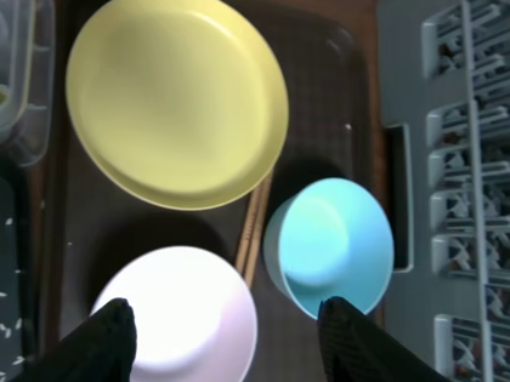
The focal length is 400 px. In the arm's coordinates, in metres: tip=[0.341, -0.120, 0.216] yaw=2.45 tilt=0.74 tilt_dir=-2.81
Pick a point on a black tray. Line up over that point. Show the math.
Black tray: pixel (108, 227)
Spot straight below the gripper: (95, 265)
Error right in the image ≈ 0.008 m
Error up in the image ≈ 0.028 m
Image right, in the arm's axes = (cos(yaw), sin(yaw)) = (cos(2.45), sin(2.45)) = (-0.770, 0.638)
Image up, in the arm's axes = (-sin(yaw), cos(yaw)) = (-0.638, -0.770)
Move = error right × image right + error up × image up = 0.008 × (-0.770, 0.638) + 0.028 × (-0.638, -0.770) = (-0.024, -0.016) m
New position = tip + move = (0.341, -0.120) + (-0.024, -0.016) = (0.317, -0.136) m
Length of the move = √((-0.024)² + (-0.016)²) = 0.029 m
Lined up before moving (within 0.02 m)? 0.029 ≥ 0.02, so no
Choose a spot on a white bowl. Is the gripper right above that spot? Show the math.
White bowl: pixel (185, 291)
Spot straight below the gripper: (95, 265)
Error right in the image ≈ 0.064 m
Error up in the image ≈ -0.020 m
Image right, in the arm's axes = (cos(yaw), sin(yaw)) = (cos(2.45), sin(2.45)) = (-0.770, 0.638)
Image up, in the arm's axes = (-sin(yaw), cos(yaw)) = (-0.638, -0.770)
Move = error right × image right + error up × image up = 0.064 × (-0.770, 0.638) + (-0.020) × (-0.638, -0.770) = (-0.037, 0.056) m
New position = tip + move = (0.341, -0.120) + (-0.037, 0.056) = (0.304, -0.064) m
Length of the move = √((-0.037)² + 0.056²) = 0.067 m
Lined up (within 0.02 m)? 0.067 ≥ 0.02, so no
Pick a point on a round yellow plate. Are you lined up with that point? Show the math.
Round yellow plate: pixel (179, 101)
Spot straight below the gripper: (95, 265)
Error right in the image ≈ 0.058 m
Error up in the image ≈ 0.135 m
Image right, in the arm's axes = (cos(yaw), sin(yaw)) = (cos(2.45), sin(2.45)) = (-0.770, 0.638)
Image up, in the arm's axes = (-sin(yaw), cos(yaw)) = (-0.638, -0.770)
Move = error right × image right + error up × image up = 0.058 × (-0.770, 0.638) + 0.135 × (-0.638, -0.770) = (-0.131, -0.067) m
New position = tip + move = (0.341, -0.120) + (-0.131, -0.067) = (0.210, -0.187) m
Length of the move = √((-0.131)² + (-0.067)²) = 0.147 m
Lined up (within 0.02 m)? 0.147 ≥ 0.02, so no
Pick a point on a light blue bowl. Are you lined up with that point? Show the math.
Light blue bowl: pixel (327, 237)
Spot straight below the gripper: (95, 265)
Error right in the image ≈ 0.211 m
Error up in the image ≈ 0.024 m
Image right, in the arm's axes = (cos(yaw), sin(yaw)) = (cos(2.45), sin(2.45)) = (-0.770, 0.638)
Image up, in the arm's axes = (-sin(yaw), cos(yaw)) = (-0.638, -0.770)
Move = error right × image right + error up × image up = 0.211 × (-0.770, 0.638) + 0.024 × (-0.638, -0.770) = (-0.178, 0.116) m
New position = tip + move = (0.341, -0.120) + (-0.178, 0.116) = (0.163, -0.004) m
Length of the move = √((-0.178)² + 0.116²) = 0.212 m
Lined up (within 0.02 m)? 0.212 ≥ 0.02, so no
